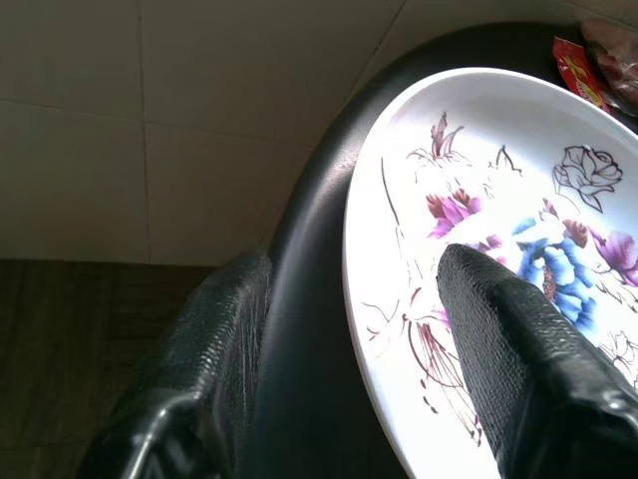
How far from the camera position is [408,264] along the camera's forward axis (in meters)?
0.150

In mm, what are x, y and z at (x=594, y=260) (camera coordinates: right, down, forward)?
(138, 13, 201)

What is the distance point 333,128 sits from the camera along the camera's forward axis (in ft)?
0.613

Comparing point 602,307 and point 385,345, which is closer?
point 385,345

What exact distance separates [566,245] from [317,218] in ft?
0.426

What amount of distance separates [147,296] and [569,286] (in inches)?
31.73

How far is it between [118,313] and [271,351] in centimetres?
79.2

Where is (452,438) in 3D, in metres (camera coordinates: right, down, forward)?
(0.040, 0.061, 0.121)

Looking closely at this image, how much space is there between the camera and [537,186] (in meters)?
0.208

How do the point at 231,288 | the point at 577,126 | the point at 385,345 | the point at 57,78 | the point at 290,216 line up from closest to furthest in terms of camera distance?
the point at 231,288
the point at 385,345
the point at 290,216
the point at 577,126
the point at 57,78

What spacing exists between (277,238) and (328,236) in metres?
0.019

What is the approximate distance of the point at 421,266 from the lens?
153 mm

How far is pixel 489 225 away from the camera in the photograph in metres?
0.183

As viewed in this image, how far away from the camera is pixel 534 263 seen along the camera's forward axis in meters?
0.185

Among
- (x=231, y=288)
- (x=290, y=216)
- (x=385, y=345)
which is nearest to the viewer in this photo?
(x=231, y=288)

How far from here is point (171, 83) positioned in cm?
37.0

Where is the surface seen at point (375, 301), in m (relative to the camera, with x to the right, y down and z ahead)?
(0.019, 0.022, 0.134)

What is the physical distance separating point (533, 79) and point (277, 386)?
0.582ft

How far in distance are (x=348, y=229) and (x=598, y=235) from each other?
162mm

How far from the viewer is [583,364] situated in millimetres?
59

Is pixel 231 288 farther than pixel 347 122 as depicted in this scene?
No

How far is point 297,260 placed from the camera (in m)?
0.146

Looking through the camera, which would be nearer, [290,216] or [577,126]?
[290,216]
